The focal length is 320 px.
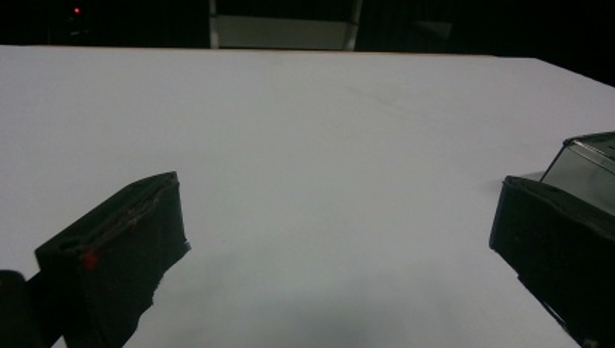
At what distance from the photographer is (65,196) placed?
167mm

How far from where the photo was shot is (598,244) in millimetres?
63

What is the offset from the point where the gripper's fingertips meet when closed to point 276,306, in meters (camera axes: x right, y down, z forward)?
(-0.023, 0.049, 0.020)

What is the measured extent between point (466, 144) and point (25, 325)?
0.295m

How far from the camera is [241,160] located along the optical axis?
214mm

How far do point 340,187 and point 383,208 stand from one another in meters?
0.030

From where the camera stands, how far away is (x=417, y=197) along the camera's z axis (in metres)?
0.205

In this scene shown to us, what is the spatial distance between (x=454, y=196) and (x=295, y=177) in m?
0.108

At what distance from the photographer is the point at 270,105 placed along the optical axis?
28.8 centimetres

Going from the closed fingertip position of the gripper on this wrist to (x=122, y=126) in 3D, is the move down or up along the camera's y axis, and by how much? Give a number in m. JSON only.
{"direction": "up", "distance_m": 0.042}

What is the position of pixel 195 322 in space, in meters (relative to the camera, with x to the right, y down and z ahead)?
(-0.044, 0.059, 0.124)

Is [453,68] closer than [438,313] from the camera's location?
No

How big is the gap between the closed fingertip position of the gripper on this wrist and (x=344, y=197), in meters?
0.084

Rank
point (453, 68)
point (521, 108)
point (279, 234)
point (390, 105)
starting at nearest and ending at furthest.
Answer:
point (279, 234) → point (390, 105) → point (521, 108) → point (453, 68)

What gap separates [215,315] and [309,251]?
0.053 meters

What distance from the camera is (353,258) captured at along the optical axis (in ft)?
0.521

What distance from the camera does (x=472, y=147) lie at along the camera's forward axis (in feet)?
0.890

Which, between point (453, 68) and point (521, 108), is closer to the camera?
point (521, 108)

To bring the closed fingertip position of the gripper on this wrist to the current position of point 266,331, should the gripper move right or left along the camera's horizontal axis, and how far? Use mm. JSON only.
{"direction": "left", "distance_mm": 26}

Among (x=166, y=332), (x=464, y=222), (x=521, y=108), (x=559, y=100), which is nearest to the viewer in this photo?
(x=166, y=332)

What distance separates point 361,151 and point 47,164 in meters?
0.205

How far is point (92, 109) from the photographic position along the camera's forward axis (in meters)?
0.243

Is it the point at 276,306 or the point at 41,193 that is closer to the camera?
the point at 276,306

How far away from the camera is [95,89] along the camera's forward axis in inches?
10.61

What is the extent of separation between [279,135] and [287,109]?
4.7cm

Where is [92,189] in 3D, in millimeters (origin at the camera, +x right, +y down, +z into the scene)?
(-120, 8, 175)

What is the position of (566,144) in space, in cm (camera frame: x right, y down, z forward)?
(15.8, -1.8, 19.1)
